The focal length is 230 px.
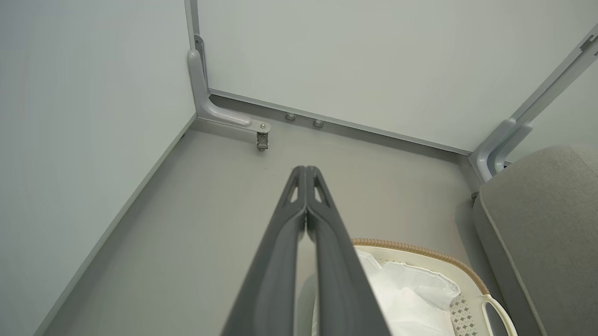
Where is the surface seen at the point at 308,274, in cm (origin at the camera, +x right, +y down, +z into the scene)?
(1.8, 22.3, 45.5)

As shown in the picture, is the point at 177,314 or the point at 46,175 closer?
the point at 46,175

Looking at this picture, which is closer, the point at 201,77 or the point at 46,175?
the point at 46,175

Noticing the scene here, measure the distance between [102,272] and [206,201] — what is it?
21.9cm

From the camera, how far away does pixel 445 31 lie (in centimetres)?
51.4

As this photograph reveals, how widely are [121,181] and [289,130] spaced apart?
0.48 metres

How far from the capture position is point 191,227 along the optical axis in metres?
0.48

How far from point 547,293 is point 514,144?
512 mm

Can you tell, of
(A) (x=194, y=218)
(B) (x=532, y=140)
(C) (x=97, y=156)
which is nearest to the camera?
(C) (x=97, y=156)

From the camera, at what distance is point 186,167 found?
570 millimetres

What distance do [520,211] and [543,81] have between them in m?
0.38

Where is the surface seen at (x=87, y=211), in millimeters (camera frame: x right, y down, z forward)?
(-304, 71, 316)

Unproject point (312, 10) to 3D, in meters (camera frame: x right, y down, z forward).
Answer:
(0.028, -0.340, 0.509)

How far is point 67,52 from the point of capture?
9.25 inches

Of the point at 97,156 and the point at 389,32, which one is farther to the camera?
the point at 389,32

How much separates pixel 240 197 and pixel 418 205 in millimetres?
487

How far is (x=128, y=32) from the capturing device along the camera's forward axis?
309 millimetres

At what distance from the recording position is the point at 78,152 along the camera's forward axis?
0.28 metres

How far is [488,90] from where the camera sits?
23.82 inches

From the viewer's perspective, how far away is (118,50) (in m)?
0.30

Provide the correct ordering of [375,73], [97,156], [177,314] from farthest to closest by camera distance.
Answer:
[375,73] → [177,314] → [97,156]

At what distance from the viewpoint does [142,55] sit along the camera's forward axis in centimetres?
35.1

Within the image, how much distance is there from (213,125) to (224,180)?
20.7 cm
